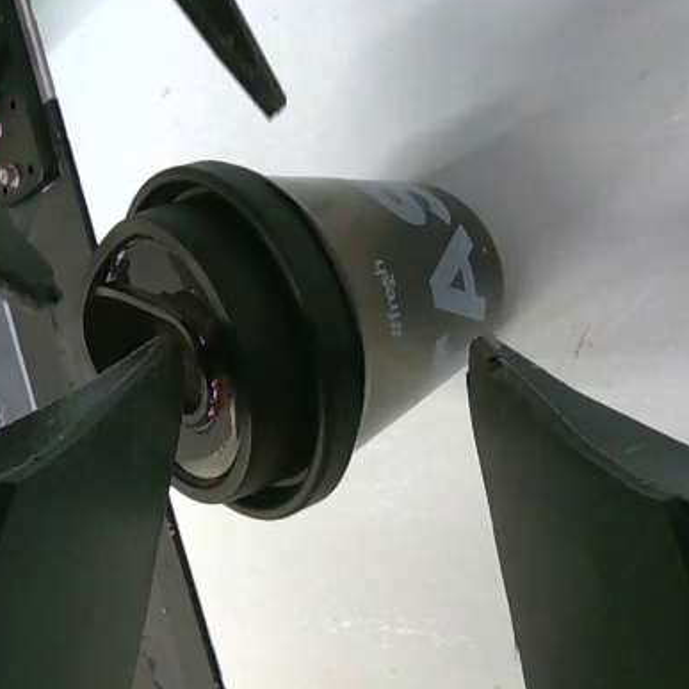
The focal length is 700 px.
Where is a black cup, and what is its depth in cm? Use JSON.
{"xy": [324, 301], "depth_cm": 14.9}
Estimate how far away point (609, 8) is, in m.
0.19
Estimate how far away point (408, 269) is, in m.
0.18
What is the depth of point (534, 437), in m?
0.10
